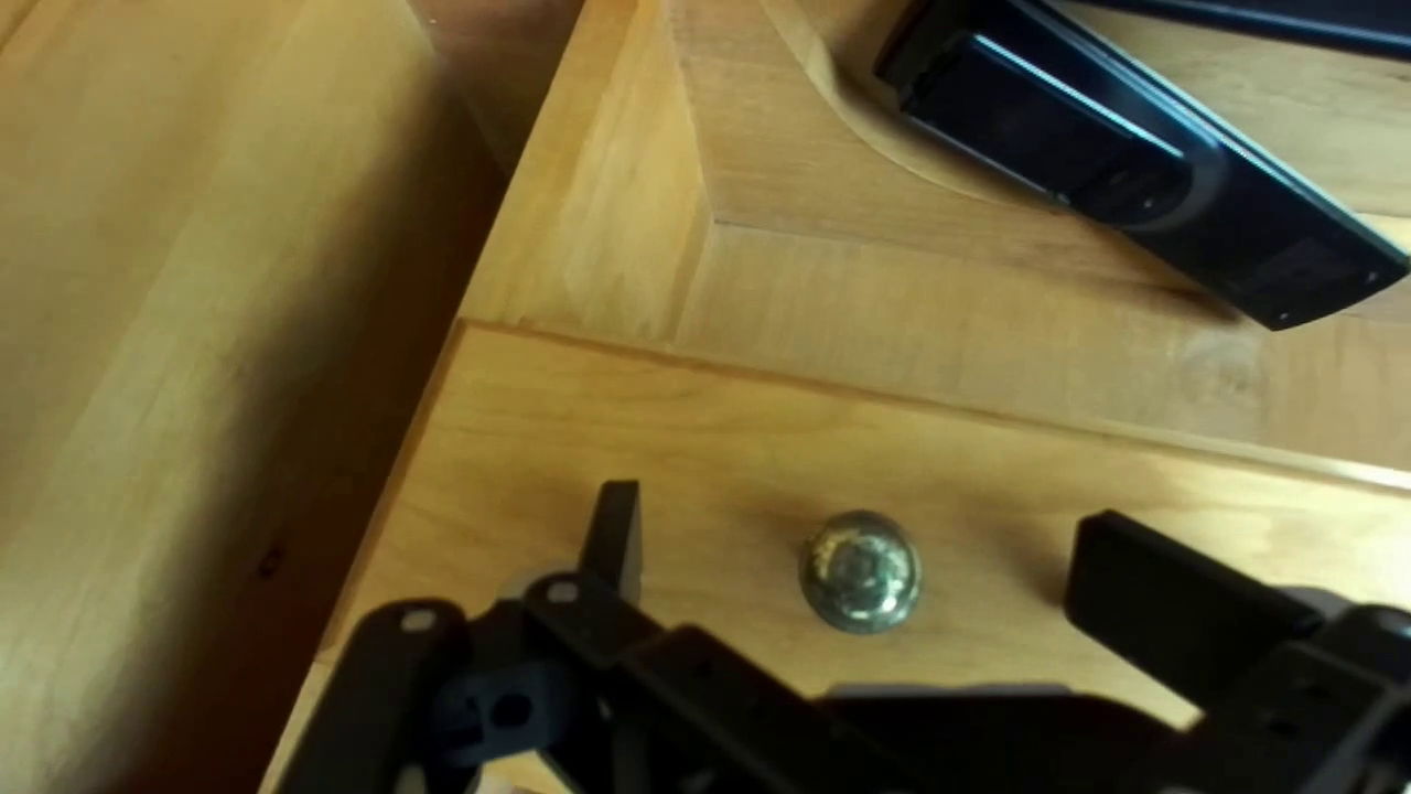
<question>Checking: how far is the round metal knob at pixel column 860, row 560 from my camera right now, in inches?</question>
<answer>Approximately 5.6 in.</answer>
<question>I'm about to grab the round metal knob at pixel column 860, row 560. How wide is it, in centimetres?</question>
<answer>Approximately 2.1 cm.</answer>
